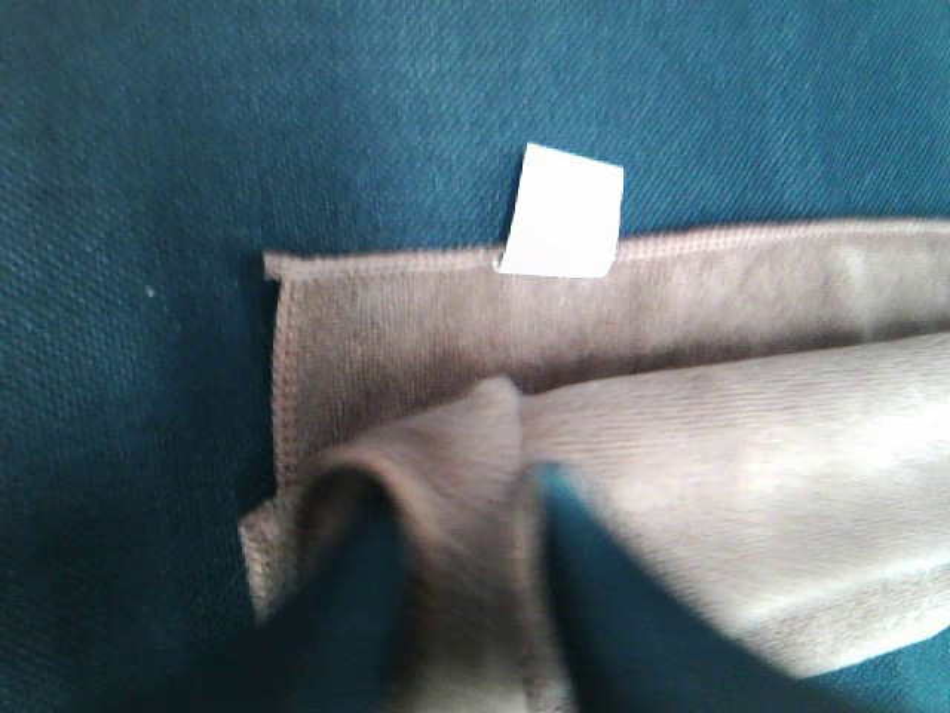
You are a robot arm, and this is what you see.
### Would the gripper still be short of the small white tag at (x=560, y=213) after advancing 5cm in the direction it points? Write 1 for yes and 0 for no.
1

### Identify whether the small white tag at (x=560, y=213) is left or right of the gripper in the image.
right

